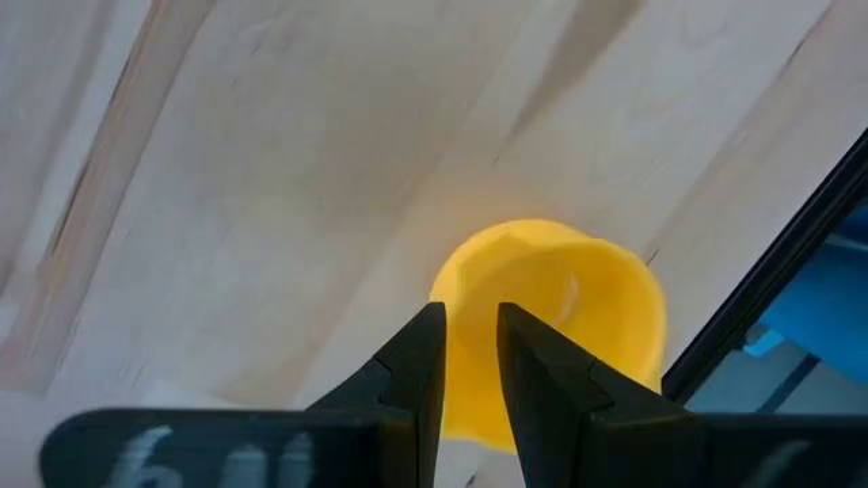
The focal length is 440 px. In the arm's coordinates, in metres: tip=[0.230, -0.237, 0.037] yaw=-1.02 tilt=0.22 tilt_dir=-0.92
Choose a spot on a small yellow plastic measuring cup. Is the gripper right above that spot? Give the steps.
Small yellow plastic measuring cup: pixel (529, 263)
Going straight down, the gripper lands at: (434, 256)
Error right in the image ≈ 0.025 m
Error up in the image ≈ 0.003 m
Image right, in the arm's axes = (cos(yaw), sin(yaw)) = (cos(-1.02), sin(-1.02)) = (0.523, -0.852)
Image up, in the arm's axes = (-sin(yaw), cos(yaw)) = (0.852, 0.523)
Move = error right · image right + error up · image up = 0.025 · (0.523, -0.852) + 0.003 · (0.852, 0.523) = (0.016, -0.020) m
Goal = tip + move = (0.230, -0.237) + (0.016, -0.020) = (0.246, -0.257) m
Distance to move = √(0.016² + (-0.020)²) = 0.026 m
Lined up (within 0.02 m)? 0.026 ≥ 0.02, so no
